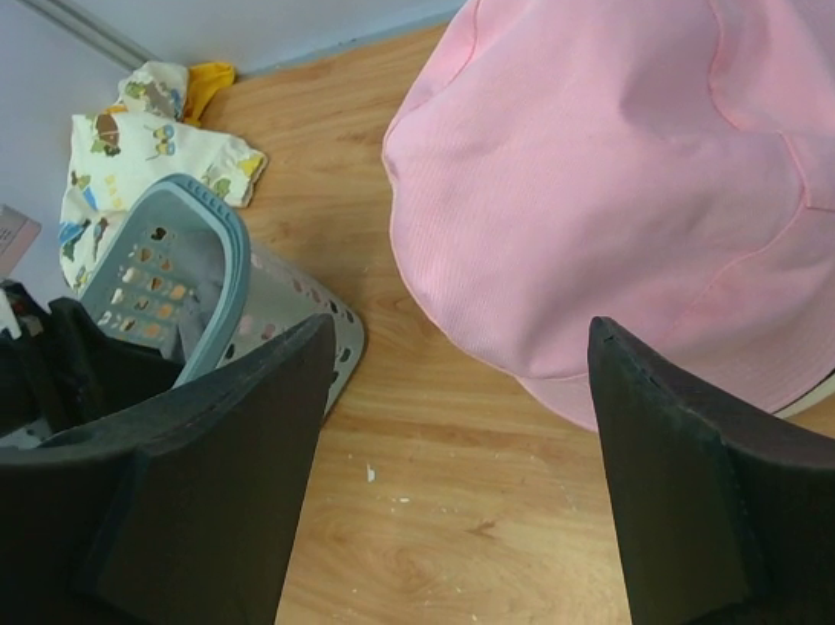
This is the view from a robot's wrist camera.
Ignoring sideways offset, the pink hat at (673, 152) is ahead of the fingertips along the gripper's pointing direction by 5.6 cm.
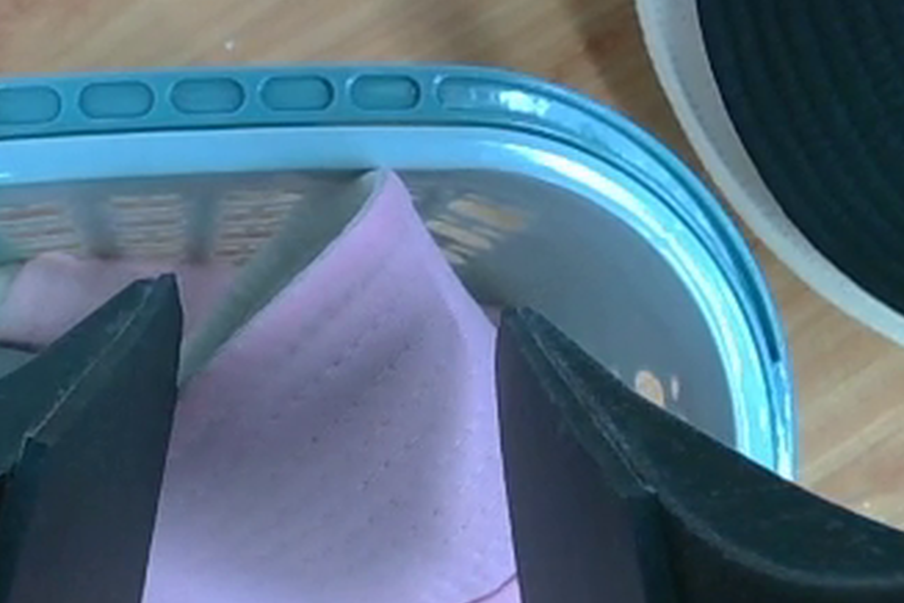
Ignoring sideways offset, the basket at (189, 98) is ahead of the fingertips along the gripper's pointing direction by 4.3 cm.
